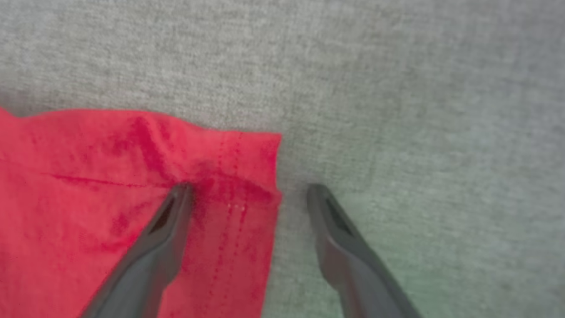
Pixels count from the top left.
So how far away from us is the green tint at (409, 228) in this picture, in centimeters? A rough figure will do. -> 10
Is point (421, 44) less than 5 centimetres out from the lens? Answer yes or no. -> no
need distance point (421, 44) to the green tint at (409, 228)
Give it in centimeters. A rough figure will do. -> 6
